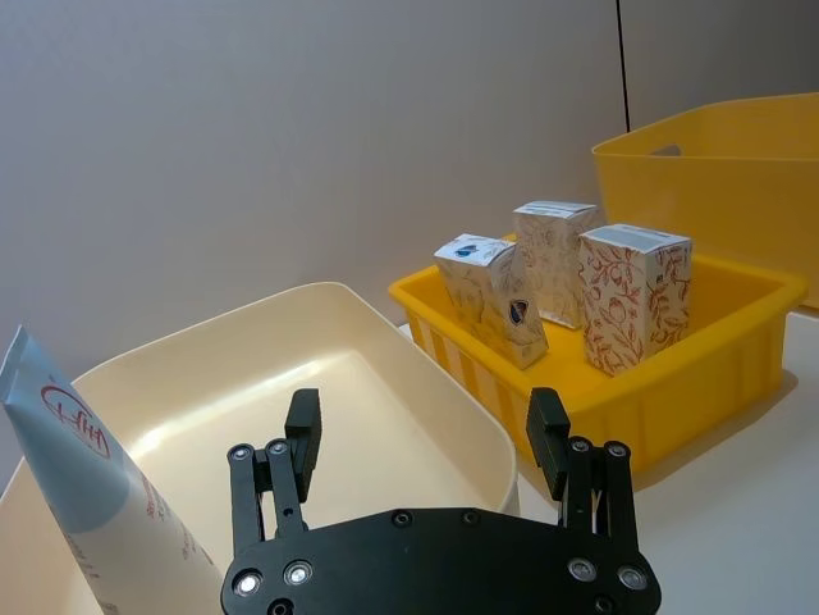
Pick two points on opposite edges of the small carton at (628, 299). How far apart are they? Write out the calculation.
Real size ~ 6.5 cm
Edges: (584, 299), (687, 299)
Size in pixels = 687 - 584 = 103 px
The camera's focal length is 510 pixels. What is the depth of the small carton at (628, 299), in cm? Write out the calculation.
Depth = focal length * real size / size in pixels = 510 * 6.5 / 103 = 32.2 cm
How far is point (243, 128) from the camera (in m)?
0.420
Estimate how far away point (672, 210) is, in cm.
43.9
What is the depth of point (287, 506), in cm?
14.3
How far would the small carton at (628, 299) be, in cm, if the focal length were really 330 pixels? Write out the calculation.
Depth = focal length * real size / size in pixels = 330 * 6.5 / 103 = 20.8 cm
